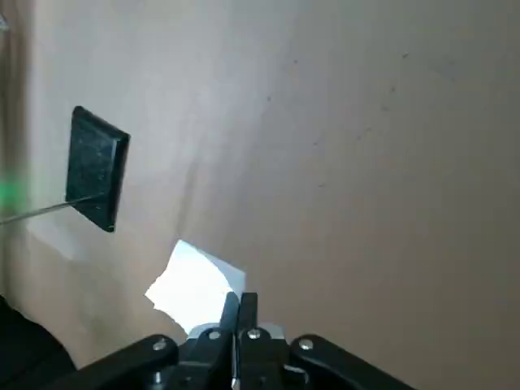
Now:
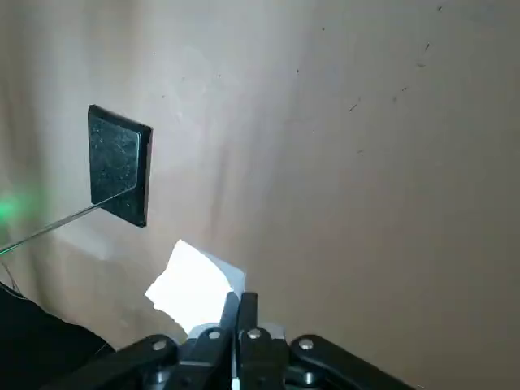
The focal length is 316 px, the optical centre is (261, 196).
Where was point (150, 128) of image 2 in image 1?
[128, 136]
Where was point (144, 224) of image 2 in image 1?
[111, 229]
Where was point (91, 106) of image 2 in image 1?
[77, 107]
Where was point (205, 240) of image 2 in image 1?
[167, 253]
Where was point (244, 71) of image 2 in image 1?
[220, 92]
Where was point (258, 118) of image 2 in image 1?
[229, 138]
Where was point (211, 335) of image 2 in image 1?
on the gripper
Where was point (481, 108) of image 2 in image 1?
[440, 156]
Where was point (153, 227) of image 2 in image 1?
[120, 234]
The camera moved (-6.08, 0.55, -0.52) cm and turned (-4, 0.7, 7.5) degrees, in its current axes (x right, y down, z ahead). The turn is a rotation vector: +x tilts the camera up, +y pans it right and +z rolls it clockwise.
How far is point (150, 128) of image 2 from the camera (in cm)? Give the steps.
Match in image 1: (128, 136)
Lens distortion: small
Without the rotation = (128, 136) rotated by (4, -0.7, -7.5) degrees = (113, 131)
Disparity in x = 113 - 150 = -37 px
Pixels from centre = 113 - 261 = -148 px
Depth = (focal length · move right - pixels from centre · move ahead) / disparity = (316 · (-6.08) - (-148) · (-0.52)) / (-37) = (-1921.28 - 76.96) / (-37) = -1998.24 / (-37) = 54.0 cm
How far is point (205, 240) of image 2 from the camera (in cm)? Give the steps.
Match in image 1: (167, 253)
Lens distortion: small
Without the rotation = (167, 253) rotated by (4, -0.7, -7.5) degrees = (171, 243)
Disparity in x = 171 - 205 = -34 px
Pixels from centre = 171 - 261 = -90 px
Depth = (focal length · move right - pixels from centre · move ahead) / disparity = (316 · (-6.08) - (-90) · (-0.52)) / (-34) = (-1921.28 - 46.8) / (-34) = -1968.08 / (-34) = 57.9 cm
